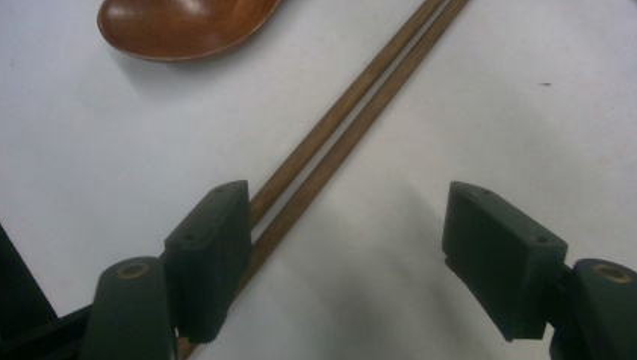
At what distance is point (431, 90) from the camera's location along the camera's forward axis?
0.122 meters

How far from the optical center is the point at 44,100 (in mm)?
126

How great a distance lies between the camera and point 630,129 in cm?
11.8

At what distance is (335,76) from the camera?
0.124 m

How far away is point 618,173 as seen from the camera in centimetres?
11.6

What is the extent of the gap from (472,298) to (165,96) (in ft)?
0.436

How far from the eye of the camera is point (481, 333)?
110 millimetres

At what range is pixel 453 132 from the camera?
11.9cm

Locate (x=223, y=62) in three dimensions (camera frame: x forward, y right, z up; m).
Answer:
(0.125, -0.036, 0.045)

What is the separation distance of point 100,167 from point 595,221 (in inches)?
7.04

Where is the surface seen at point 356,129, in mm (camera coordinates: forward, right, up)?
(120, 14, 18)

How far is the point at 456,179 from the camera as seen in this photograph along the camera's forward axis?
11.7cm

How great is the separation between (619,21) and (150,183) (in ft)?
0.605

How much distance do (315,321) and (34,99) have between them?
0.136m
